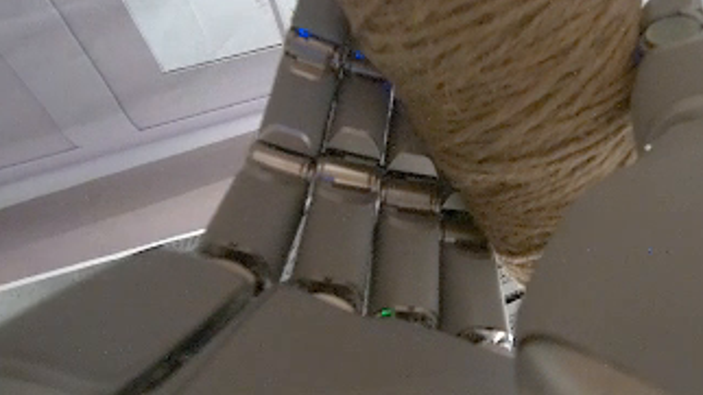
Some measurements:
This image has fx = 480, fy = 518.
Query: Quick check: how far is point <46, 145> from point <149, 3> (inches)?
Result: About 7.2 inches
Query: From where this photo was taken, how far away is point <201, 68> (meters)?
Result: About 0.538 meters
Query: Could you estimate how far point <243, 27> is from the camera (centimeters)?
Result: About 51.5 centimeters
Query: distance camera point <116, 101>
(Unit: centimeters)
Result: About 54.8 centimeters
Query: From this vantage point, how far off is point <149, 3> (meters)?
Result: About 0.488 meters
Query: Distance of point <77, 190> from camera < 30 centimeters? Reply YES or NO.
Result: NO
